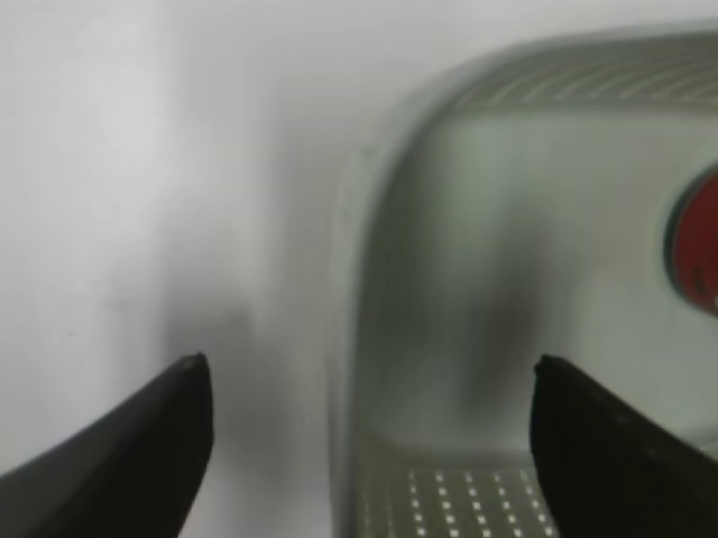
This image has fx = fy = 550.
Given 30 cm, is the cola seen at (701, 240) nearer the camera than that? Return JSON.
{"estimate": true}
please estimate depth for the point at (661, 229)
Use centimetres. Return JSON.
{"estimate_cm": 18.3}
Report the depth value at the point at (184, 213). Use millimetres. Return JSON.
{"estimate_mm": 158}
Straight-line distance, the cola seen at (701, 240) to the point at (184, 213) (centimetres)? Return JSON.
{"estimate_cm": 16.0}
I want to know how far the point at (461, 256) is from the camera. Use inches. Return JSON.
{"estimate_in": 6.8}
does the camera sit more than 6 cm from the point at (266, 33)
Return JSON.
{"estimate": true}
